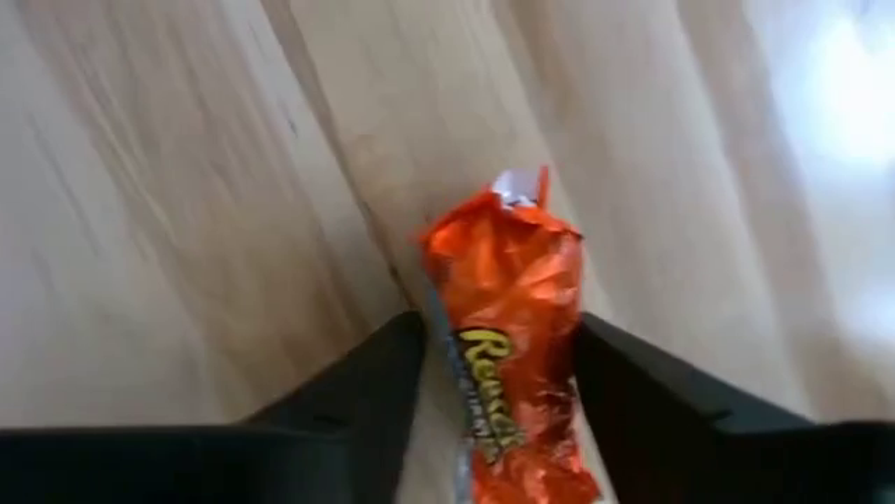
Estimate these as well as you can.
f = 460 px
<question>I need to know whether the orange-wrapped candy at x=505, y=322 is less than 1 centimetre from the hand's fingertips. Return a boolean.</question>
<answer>false</answer>
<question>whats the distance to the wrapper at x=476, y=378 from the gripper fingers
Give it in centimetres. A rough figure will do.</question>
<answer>3 centimetres</answer>
